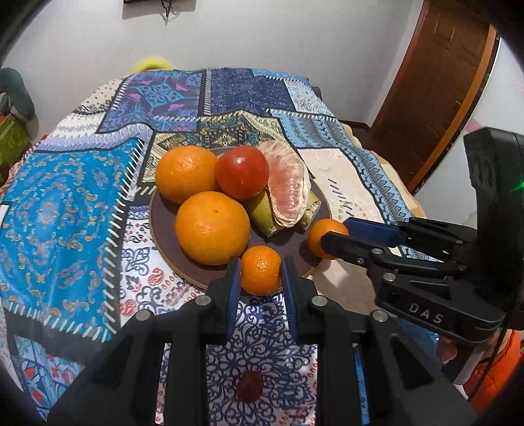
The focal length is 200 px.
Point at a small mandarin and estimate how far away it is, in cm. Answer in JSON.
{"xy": [261, 269], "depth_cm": 12.3}
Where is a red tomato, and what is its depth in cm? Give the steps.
Location: (241, 172)
Edge pixels: (217, 183), (267, 162)
Span in the image = √((267 − 217)² + (183 − 162)²) = 54 px
Real span ≈ 4.7 cm
Distance from the camera = focal length × real span ÷ span in the image = 200 × 4.7 ÷ 54 = 17.4 cm
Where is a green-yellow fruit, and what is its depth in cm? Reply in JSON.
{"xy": [260, 211], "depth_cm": 18.9}
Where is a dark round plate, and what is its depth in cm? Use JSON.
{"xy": [164, 236], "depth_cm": 17.1}
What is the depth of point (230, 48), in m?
0.92
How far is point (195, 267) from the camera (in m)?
0.16
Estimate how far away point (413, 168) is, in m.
1.51
